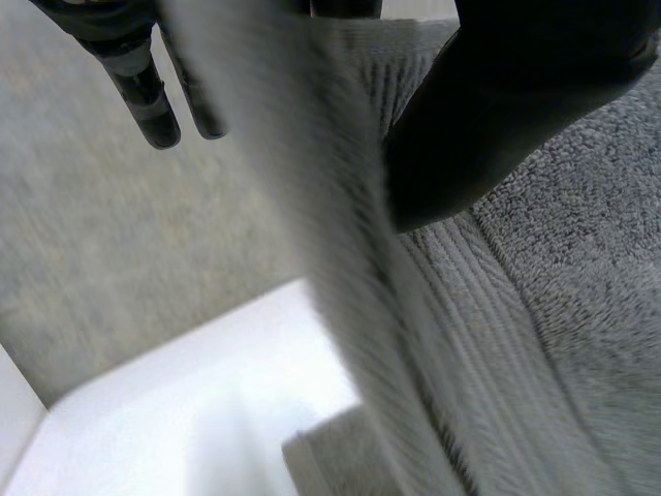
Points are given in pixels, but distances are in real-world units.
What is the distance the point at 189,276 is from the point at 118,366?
0.17 m

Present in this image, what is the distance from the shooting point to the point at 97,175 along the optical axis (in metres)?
0.55

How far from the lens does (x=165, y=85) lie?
1.846 feet

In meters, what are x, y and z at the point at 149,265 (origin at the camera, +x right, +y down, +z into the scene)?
(-0.267, 0.020, 0.591)

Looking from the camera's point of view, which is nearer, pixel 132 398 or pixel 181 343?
pixel 132 398

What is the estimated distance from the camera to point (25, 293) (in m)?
0.54

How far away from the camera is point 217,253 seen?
62.5 centimetres

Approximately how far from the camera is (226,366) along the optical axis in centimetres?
48.2

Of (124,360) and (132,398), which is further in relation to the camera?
(124,360)

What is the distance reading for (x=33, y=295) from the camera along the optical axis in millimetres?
544

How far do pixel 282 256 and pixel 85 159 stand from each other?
12.19 inches

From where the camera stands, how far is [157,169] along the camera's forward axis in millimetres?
576

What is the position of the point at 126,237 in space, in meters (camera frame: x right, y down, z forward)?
(-0.292, -0.020, 0.575)

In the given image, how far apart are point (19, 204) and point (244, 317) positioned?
0.33 m

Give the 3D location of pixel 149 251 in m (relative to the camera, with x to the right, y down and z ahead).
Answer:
(-0.266, 0.000, 0.589)

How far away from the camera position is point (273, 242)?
0.66 metres

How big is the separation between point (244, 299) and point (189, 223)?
0.477ft

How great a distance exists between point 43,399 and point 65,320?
113 millimetres

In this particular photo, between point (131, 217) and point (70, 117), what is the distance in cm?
14.8

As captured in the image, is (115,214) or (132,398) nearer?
(132,398)

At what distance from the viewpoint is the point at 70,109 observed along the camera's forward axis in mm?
527
